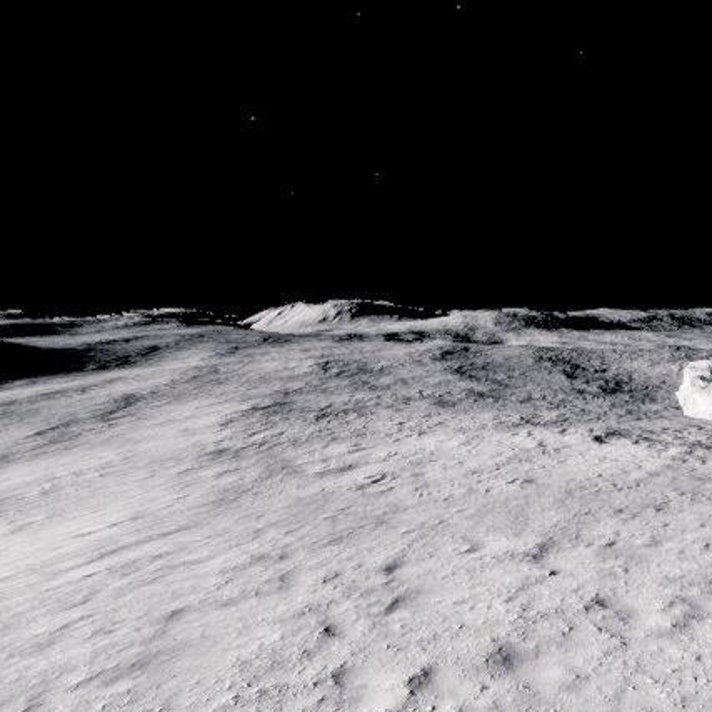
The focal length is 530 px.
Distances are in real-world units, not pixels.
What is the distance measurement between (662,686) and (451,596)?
352cm

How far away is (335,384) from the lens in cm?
6793

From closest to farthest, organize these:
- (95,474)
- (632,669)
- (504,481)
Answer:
1. (632,669)
2. (504,481)
3. (95,474)

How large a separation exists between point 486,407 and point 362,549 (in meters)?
39.2

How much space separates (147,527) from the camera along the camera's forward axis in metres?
17.4

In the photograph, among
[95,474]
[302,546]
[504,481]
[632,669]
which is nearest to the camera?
[632,669]

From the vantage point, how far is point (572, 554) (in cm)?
1030

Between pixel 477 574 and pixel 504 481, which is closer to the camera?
pixel 477 574

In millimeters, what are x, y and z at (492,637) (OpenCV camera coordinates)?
(1874, 3906, 7346)

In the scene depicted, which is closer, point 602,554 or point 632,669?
point 632,669

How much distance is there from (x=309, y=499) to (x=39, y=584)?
827cm

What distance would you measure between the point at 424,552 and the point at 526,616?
11.7 feet

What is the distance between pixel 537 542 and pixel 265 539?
22.1 feet

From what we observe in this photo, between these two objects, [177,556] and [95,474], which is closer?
[177,556]

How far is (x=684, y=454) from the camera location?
20.5 m

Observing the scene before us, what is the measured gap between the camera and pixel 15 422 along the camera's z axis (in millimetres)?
56933

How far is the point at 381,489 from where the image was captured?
18.7 meters

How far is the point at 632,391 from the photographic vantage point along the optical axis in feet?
199

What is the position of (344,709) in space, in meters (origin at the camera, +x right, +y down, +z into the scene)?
(-0.14, 4.09, 6.10)

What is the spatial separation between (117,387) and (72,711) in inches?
2928

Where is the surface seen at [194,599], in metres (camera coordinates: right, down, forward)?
(-3.09, 4.68, 10.08)

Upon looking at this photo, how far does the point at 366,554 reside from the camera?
38.0 feet

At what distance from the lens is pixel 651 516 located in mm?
12344
